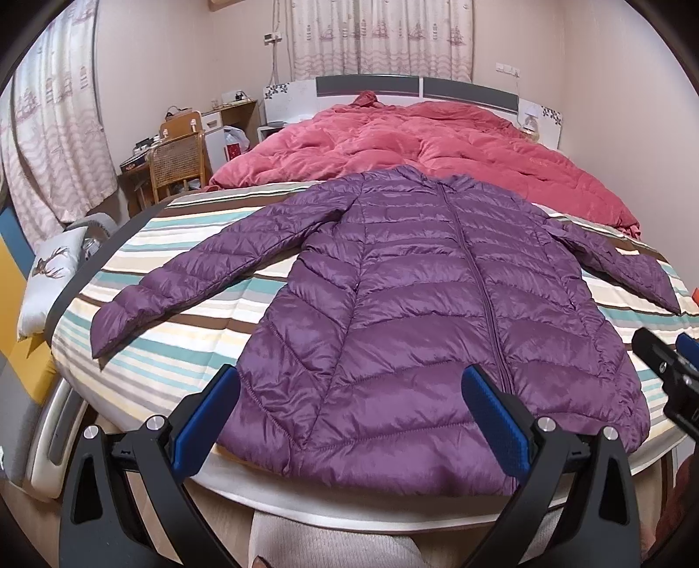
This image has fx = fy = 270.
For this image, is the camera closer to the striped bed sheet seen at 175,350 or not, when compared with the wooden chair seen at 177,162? yep
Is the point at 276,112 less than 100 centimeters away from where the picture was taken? nope
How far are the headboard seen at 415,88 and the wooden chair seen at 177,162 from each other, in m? about 1.967 meters
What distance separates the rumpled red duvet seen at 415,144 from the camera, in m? about 0.831 meters
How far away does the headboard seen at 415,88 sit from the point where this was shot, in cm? about 178.5 centimeters
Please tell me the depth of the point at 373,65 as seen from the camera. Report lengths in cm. about 172.7 centimeters
